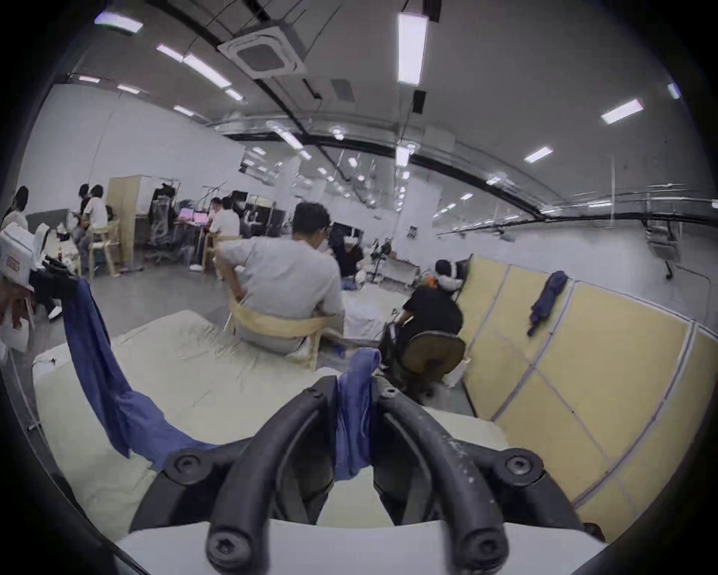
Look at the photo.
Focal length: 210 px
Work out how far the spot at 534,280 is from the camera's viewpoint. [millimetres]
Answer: Around 1402 millimetres.
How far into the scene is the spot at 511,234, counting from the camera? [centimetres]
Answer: Around 780.0 centimetres.
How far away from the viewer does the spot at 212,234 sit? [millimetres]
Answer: Around 2630 millimetres.
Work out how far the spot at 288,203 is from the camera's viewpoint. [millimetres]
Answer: Around 7347 millimetres.
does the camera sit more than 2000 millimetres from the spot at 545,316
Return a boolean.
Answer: False
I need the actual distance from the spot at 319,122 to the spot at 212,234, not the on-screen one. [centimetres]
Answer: Around 513.4 centimetres.
